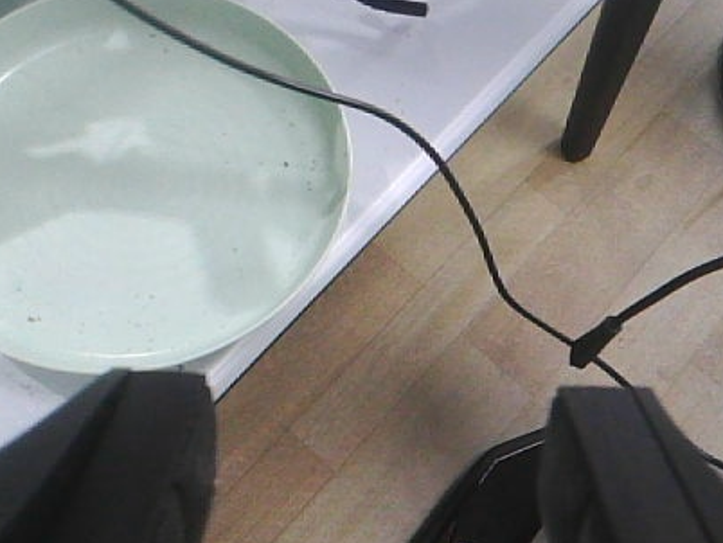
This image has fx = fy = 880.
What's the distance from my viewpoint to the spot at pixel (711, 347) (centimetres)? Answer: Approximately 116.5 cm
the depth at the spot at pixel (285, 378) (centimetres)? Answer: Approximately 113.9 cm
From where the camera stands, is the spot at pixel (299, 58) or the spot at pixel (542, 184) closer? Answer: The spot at pixel (299, 58)
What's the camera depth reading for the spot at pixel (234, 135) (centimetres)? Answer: Approximately 39.6 cm
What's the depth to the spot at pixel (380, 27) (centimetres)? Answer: Approximately 43.0 cm
